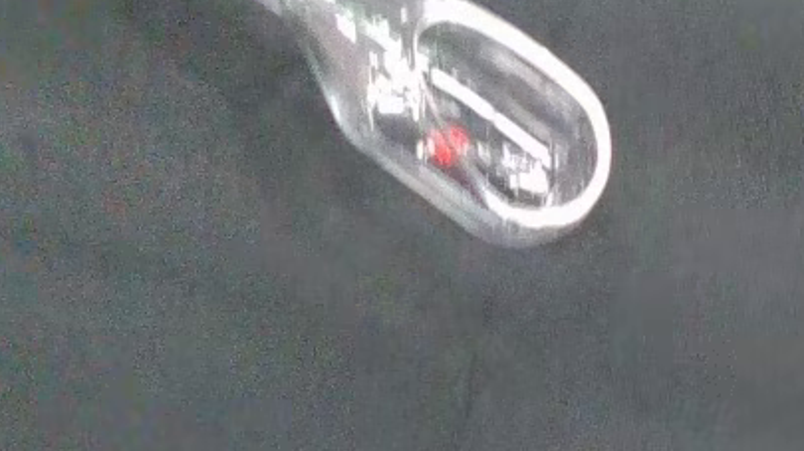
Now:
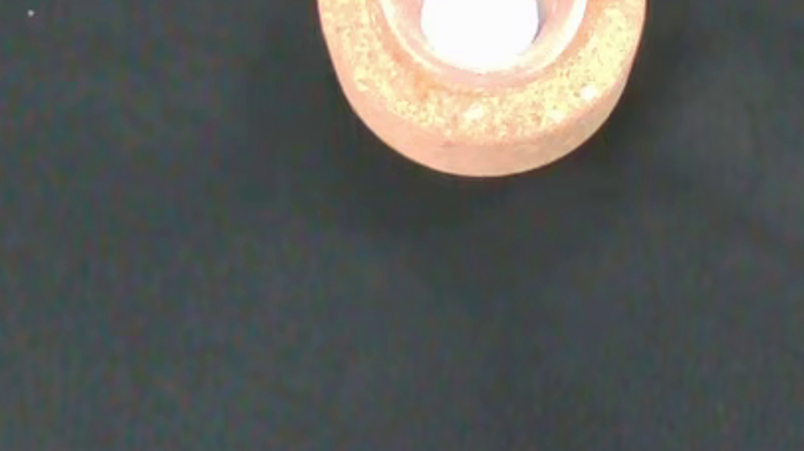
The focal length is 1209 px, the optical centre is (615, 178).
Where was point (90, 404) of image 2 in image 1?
out of view
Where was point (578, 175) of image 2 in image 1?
out of view
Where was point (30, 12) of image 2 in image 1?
out of view
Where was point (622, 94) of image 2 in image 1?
out of view
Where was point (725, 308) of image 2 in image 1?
out of view
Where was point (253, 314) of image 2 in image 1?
out of view
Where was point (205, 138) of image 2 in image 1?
out of view
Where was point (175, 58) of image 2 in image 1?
out of view
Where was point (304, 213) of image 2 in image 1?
out of view
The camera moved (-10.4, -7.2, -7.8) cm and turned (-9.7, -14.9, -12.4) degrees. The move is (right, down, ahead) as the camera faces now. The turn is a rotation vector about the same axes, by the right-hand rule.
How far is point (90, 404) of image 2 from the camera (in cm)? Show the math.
Same point in image 1: out of view, so can't triangulate
Estimated depth ≈ 28.4 cm
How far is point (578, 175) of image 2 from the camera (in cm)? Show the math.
Same point in image 1: out of view, so can't triangulate
Estimated depth ≈ 31.4 cm
